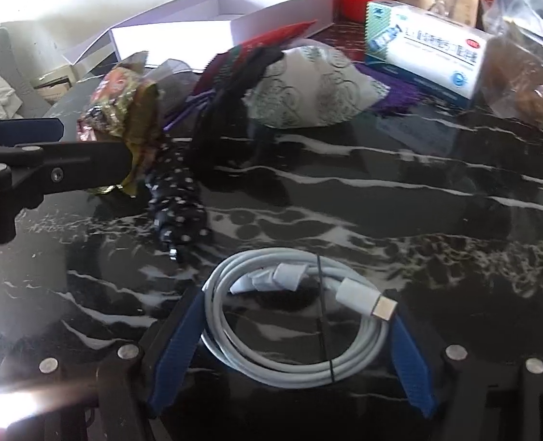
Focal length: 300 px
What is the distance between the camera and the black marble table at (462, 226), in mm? 145
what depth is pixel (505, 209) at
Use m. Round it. 0.15
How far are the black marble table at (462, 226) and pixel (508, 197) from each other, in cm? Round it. 5
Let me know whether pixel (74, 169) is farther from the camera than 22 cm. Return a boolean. False
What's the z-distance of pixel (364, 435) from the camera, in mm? 91
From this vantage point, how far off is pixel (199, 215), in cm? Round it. 14
